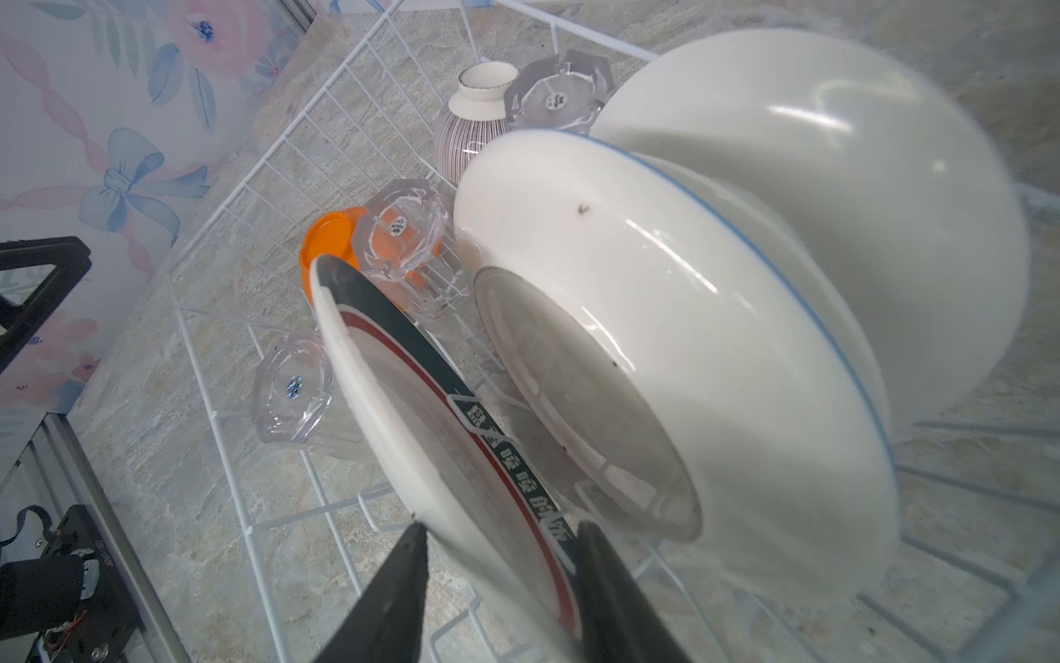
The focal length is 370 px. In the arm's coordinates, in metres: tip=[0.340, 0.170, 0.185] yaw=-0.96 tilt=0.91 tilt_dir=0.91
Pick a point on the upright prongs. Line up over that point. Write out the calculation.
Upright prongs: pixel (370, 509)
Spot straight below the gripper: (497, 544)
Gap right in the picture ≈ -0.179 m
Gap up in the picture ≈ 0.002 m
Picture right, in the arm's axes = (cos(yaw), sin(yaw)) = (cos(-0.96), sin(-0.96)) = (0.574, -0.819)
Picture up, in the arm's axes = (-sin(yaw), cos(yaw)) = (0.819, 0.574)
Move = gap right · picture right + gap up · picture up = -0.179 · (0.574, -0.819) + 0.002 · (0.819, 0.574) = (-0.101, 0.148) m
Goal = tip + move = (0.340, 0.170) + (-0.101, 0.148) = (0.239, 0.318) m
Length of the move = √((-0.101)² + 0.148²) = 0.179 m
Lined up already (within 0.02 m)? 0.179 ≥ 0.02, so no
